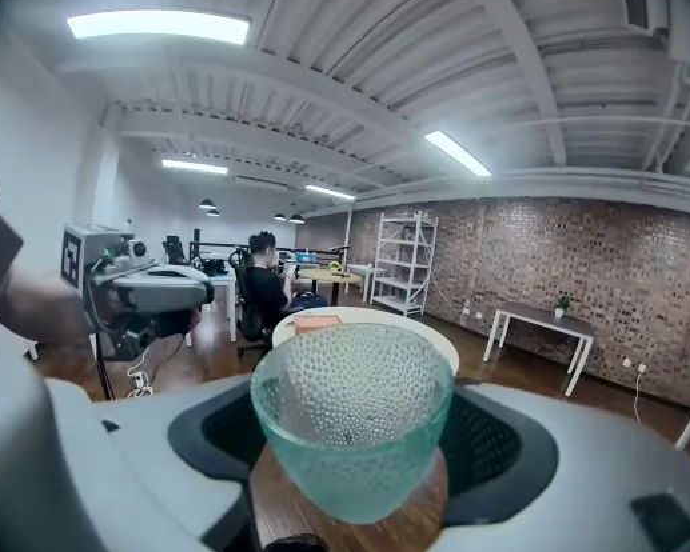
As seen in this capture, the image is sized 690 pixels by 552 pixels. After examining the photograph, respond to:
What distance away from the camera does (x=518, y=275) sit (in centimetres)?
245.5

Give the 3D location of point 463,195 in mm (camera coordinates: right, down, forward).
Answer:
(2050, -1410, 3022)

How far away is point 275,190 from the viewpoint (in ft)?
17.16

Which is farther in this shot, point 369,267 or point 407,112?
point 369,267

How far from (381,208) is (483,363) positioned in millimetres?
3976

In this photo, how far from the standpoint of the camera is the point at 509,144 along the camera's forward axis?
1.91 m

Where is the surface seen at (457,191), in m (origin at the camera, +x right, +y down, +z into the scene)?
(1.985, -1.519, 3.123)

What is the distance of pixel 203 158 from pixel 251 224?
89.57 inches

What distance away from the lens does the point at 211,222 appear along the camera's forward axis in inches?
193.05

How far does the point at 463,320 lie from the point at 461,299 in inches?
14.98

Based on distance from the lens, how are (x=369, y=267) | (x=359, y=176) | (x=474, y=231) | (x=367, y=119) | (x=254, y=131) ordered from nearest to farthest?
(x=367, y=119)
(x=254, y=131)
(x=474, y=231)
(x=359, y=176)
(x=369, y=267)

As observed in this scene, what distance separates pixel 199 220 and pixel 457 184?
6.17 metres

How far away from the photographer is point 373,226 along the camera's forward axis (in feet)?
16.61

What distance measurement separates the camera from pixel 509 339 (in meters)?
2.53

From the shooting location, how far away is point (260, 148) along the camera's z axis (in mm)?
2720

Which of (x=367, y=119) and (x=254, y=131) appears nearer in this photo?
(x=367, y=119)

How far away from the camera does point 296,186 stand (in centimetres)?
471.5
